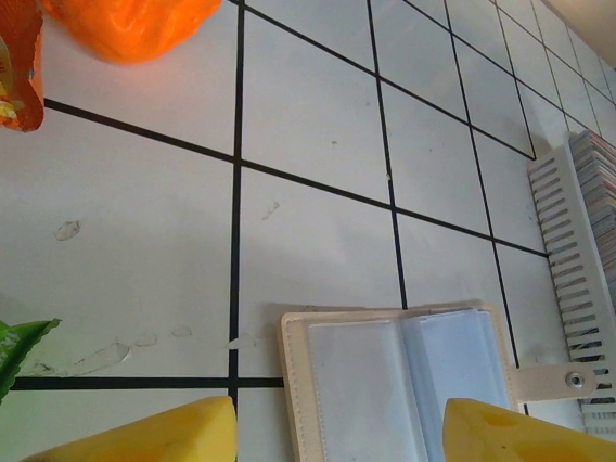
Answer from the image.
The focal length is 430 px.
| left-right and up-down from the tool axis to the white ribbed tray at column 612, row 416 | right by 18.9 cm, then down by 15.1 cm |
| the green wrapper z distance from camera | 11.6 cm |
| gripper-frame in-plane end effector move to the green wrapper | left by 9.0 cm, then up by 0.1 cm |
